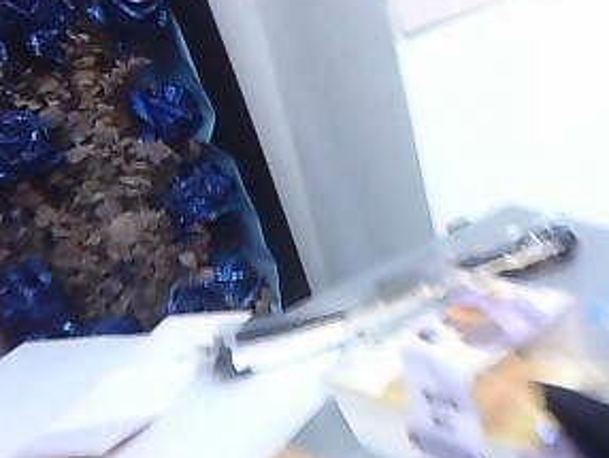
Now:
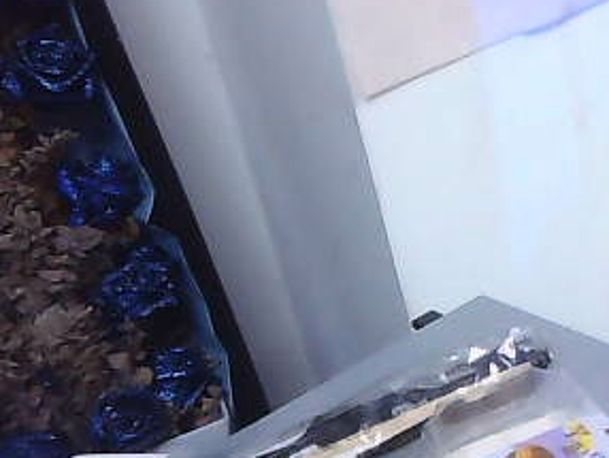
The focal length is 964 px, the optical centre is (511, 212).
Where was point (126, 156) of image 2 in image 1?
[190, 84]
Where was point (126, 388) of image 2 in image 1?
[193, 284]
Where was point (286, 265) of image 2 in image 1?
[315, 202]
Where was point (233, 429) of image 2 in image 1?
hidden
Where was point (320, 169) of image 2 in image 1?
[356, 105]
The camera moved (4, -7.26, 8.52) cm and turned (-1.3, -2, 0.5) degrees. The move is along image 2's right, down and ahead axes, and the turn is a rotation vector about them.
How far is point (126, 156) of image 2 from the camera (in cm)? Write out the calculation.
In image 1: (190, 84)
Lens distortion: small
With the camera's turn undone = (190, 84) rotated by (1.3, 2, -0.5) degrees = (225, 66)
Shift in x = 225 - 126 = 99 px
Pixels from centre = 225 - 511 = -286 px
Depth = (focal length * move right - pixels from centre * move ahead) / shift = (964 * 4 - (-286) * 8.52) / 99 = (3856 - (-2436.72)) / 99 = 6292.72 / 99 = 63.6 cm
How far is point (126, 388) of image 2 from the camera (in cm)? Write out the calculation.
In image 1: (193, 284)
Lens distortion: small
With the camera's turn undone = (193, 284) rotated by (1.3, 2, -0.5) degrees = (231, 264)
Shift in y = 264 - 388 = -124 px
Pixels from centre = 264 - 212 = 52 px
Depth = (focal length * move down - pixels from centre * move ahead) / shift = (964 * (-7.26) - 52 * 8.52) / (-124) = (-6998.64 - 443.04) / (-124) = -7441.68 / (-124) = 60.0 cm
